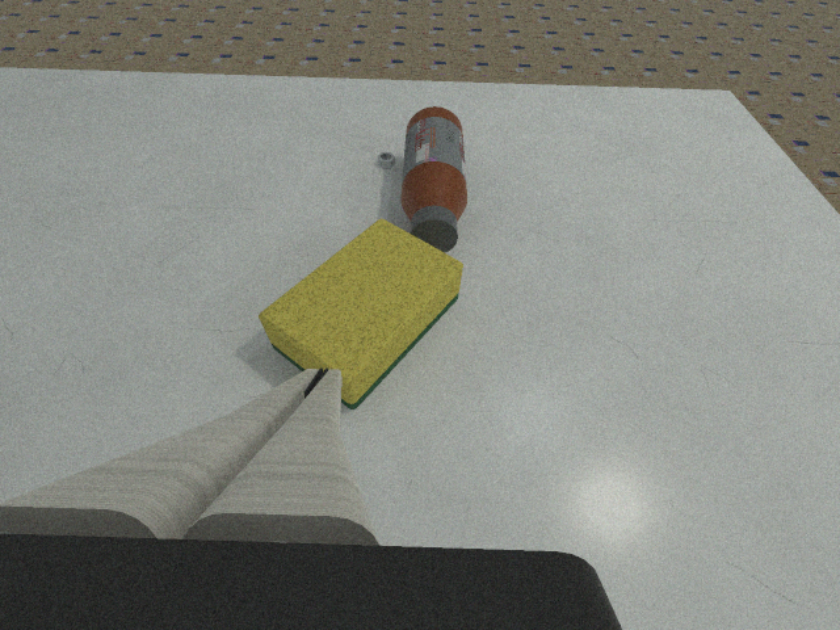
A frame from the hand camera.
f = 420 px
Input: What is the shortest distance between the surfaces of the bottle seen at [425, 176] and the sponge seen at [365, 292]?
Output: 0.004m
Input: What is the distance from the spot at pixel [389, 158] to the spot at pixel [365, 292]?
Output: 0.171m
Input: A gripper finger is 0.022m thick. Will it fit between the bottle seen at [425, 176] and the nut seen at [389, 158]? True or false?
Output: False
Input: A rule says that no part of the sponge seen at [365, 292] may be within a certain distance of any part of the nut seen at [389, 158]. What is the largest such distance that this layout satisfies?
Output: 0.097m
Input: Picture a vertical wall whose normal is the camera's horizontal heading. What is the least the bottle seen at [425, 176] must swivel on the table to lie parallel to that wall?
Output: 89 degrees
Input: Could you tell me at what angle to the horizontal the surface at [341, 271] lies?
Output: 0 degrees
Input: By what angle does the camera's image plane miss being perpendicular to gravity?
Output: 36 degrees
